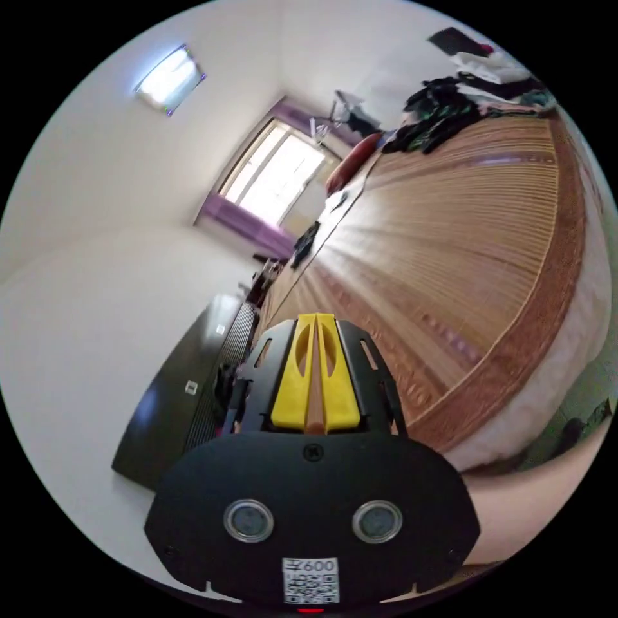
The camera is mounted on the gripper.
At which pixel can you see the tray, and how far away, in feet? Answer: not in this picture
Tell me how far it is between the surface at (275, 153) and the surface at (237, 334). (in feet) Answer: 18.1 feet
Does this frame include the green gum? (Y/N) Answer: N
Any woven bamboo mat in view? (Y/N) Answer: Y
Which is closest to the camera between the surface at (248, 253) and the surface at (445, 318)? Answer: the surface at (445, 318)
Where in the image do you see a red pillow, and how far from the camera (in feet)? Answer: (351, 164), 5.1 feet
